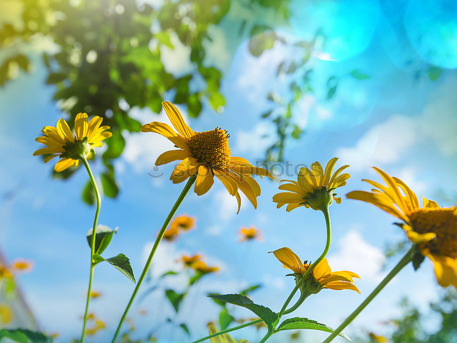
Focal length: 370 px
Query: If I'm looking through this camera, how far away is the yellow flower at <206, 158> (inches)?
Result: From the viewpoint of this photo, the yellow flower at <206, 158> is 6.8 inches away.
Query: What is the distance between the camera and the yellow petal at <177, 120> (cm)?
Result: From where the picture was taken, the yellow petal at <177, 120> is about 18.4 centimetres away.
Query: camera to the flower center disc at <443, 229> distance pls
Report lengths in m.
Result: The flower center disc at <443, 229> appears at a camera distance of 0.131 metres.
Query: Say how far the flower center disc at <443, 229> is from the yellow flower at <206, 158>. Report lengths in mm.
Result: A straight line from the flower center disc at <443, 229> to the yellow flower at <206, 158> would be 101 millimetres long.
